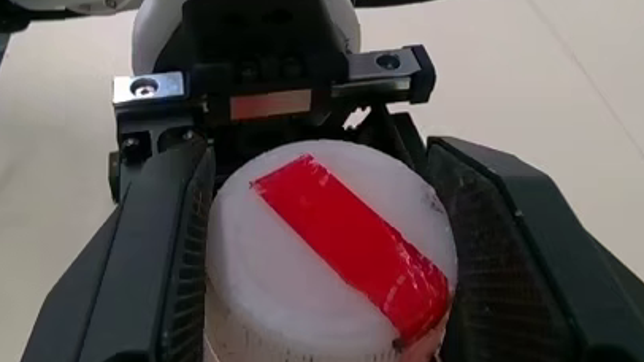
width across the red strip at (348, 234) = 1.0 cm
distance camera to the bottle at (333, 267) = 8.6 cm
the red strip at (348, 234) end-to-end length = 3.1 cm
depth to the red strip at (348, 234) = 8.8 cm
